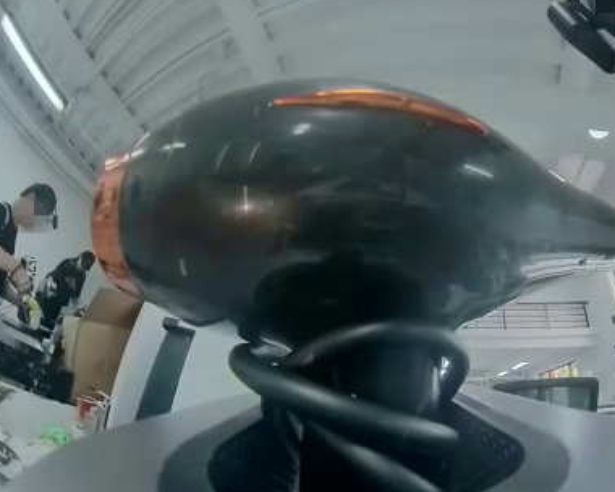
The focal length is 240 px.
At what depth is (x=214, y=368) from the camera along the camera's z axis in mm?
660

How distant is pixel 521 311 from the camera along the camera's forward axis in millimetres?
4771

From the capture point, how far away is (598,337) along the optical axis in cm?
311.0

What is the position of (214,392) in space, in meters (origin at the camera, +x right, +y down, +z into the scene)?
(-0.276, 0.394, 0.622)

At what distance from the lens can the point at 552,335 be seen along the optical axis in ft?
13.079

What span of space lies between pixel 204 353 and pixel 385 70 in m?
1.754

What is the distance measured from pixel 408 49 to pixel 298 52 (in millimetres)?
696

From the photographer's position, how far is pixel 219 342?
2.309ft

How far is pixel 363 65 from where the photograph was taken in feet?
4.474

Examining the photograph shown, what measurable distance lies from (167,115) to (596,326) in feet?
30.355

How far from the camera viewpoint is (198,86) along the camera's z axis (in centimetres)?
181.7

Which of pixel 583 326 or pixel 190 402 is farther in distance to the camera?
pixel 583 326

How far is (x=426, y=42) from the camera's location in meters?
1.104

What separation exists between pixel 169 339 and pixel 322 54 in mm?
1836

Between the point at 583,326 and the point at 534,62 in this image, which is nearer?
the point at 534,62

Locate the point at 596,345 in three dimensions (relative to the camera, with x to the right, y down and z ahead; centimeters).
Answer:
(711.2, 250.8, 308.8)

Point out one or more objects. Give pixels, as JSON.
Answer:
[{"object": "cord", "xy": [347, 410]}]

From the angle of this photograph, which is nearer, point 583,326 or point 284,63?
point 284,63
